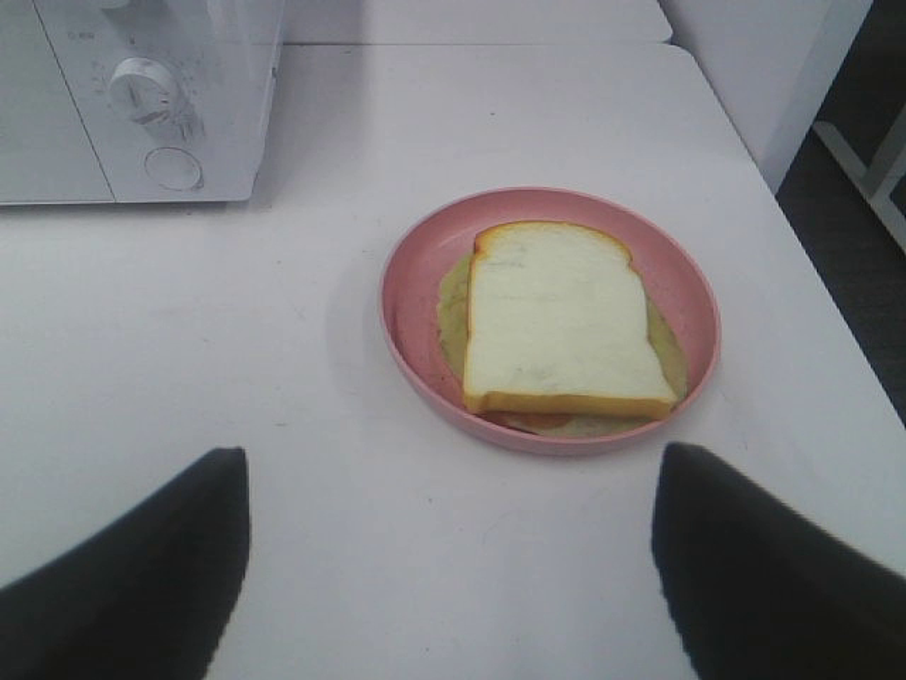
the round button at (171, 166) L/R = left
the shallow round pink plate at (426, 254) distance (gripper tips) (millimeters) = 368
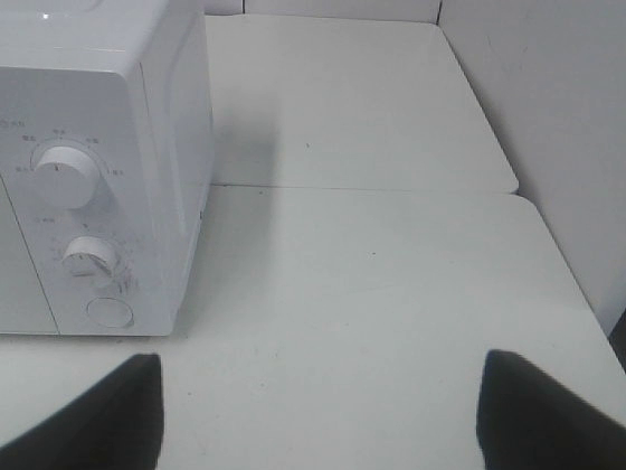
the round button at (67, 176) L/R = left
